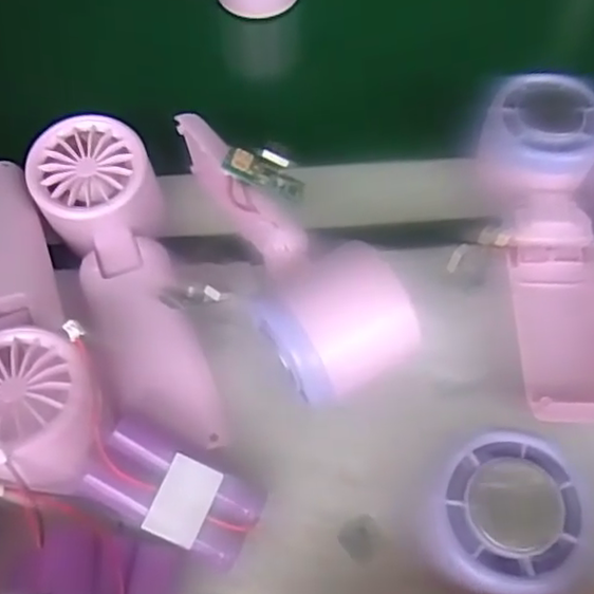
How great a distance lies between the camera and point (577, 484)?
0.23 meters

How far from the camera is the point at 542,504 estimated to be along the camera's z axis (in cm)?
23.0

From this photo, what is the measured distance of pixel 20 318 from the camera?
287 mm

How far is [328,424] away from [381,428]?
23 mm

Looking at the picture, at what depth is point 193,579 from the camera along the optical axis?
0.27m

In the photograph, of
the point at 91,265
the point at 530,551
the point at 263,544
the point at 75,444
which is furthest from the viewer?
the point at 91,265

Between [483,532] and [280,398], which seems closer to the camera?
[483,532]

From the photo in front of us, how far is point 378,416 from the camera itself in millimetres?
303

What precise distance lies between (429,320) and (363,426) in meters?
0.06

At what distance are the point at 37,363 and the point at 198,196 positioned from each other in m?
0.14

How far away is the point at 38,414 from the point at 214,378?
8.0 centimetres

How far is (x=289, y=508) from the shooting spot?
0.28 meters

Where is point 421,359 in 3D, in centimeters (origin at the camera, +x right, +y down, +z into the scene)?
(5.7, 2.9, 31.4)

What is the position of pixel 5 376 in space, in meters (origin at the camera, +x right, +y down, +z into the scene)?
(-0.108, 0.030, 0.254)

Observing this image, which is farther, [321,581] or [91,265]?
[91,265]

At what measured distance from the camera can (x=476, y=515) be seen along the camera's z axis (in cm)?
23.1

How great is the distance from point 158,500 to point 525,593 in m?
0.13

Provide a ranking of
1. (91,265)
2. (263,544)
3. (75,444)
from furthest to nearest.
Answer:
(91,265), (263,544), (75,444)

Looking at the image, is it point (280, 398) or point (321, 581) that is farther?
point (280, 398)

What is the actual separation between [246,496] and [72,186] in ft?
0.52

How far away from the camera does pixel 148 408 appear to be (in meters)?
0.29

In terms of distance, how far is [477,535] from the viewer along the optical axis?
0.23m

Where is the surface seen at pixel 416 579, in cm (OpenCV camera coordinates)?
(4.8, 11.4, 27.5)
